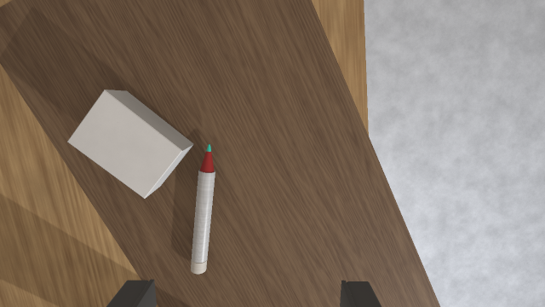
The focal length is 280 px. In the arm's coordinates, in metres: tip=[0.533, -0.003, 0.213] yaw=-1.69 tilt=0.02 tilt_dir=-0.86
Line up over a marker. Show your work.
Marker: at (203, 214)
Where the gripper would land: (260, 177)
Offset right in the image ≈ -0.060 m
Offset up in the image ≈ -0.035 m
Image right, in the arm's axes = (cos(yaw), sin(yaw)) = (cos(-1.69), sin(-1.69)) = (-0.119, -0.993)
Image up, in the arm's axes = (-sin(yaw), cos(yaw)) = (0.993, -0.119)
Move = offset right × image right + offset up × image up = -0.060 × (-0.119, -0.993) + (-0.035) × (0.993, -0.119) = (-0.028, 0.064) m
Target = tip + move = (0.533, -0.003) + (-0.028, 0.064) = (0.505, 0.061) m
Length of the move = √((-0.028)² + 0.064²) = 0.070 m
Lined up before the move (within 0.02 m)? 0.070 ≥ 0.02, so no
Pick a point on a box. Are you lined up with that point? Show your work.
Box: at (130, 141)
Where the gripper would land: (260, 177)
Offset right in the image ≈ -0.116 m
Offset up in the image ≈ 0.045 m
Image right, in the arm's axes = (cos(yaw), sin(yaw)) = (cos(-1.69), sin(-1.69)) = (-0.119, -0.993)
Image up, in the arm's axes = (-sin(yaw), cos(yaw)) = (0.993, -0.119)
Move = offset right × image right + offset up × image up = -0.116 × (-0.119, -0.993) + 0.045 × (0.993, -0.119) = (0.058, 0.110) m
Target = tip + move = (0.533, -0.003) + (0.058, 0.110) = (0.591, 0.107) m
Length of the move = √(0.058² + 0.110²) = 0.124 m
Lined up (within 0.02 m)? 0.124 ≥ 0.02, so no
